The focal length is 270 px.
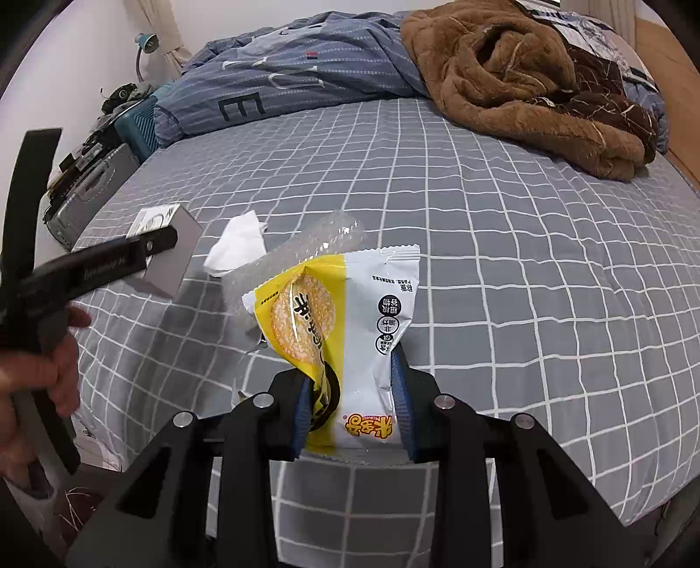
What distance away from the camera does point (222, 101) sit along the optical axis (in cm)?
62.2

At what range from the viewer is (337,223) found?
0.246 meters

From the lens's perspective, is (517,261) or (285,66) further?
(285,66)

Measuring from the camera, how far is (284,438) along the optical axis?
64 millimetres

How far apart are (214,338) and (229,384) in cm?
5.7

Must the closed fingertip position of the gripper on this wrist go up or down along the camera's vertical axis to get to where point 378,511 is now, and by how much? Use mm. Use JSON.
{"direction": "down", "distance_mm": 112}

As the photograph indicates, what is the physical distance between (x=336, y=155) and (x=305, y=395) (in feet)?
1.427

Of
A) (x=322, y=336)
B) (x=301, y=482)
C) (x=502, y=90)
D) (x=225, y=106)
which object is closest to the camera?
(x=322, y=336)

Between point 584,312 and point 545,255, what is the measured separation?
7.6 cm

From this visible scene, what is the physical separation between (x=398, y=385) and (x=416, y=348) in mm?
117

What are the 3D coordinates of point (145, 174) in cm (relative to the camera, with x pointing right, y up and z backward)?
(-69.9, 36.4, -63.1)

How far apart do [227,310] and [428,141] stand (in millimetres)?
429

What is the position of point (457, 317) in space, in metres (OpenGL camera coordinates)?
(0.084, -0.027, -0.212)

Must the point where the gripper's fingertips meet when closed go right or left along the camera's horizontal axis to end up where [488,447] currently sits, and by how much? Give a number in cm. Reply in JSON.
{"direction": "right", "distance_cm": 3.7}

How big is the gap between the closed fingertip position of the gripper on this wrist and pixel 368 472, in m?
0.089

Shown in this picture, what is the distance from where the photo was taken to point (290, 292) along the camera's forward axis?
0.353 feet

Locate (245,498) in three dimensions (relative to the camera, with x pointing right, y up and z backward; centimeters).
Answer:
(-2.4, -4.6, -4.0)

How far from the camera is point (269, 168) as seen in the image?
43.4 centimetres

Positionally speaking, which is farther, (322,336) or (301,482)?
(301,482)

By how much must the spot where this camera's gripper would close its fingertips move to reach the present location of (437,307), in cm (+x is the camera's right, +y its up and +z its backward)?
(6.7, 1.7, -9.2)

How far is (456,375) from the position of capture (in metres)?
0.183

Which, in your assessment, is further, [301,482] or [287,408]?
[301,482]

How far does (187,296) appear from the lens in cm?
27.4

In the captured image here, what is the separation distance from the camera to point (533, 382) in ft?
0.548

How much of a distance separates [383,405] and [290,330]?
4.7 cm

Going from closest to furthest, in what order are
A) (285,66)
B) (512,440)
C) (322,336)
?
(512,440) < (322,336) < (285,66)

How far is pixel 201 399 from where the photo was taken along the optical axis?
0.633 feet
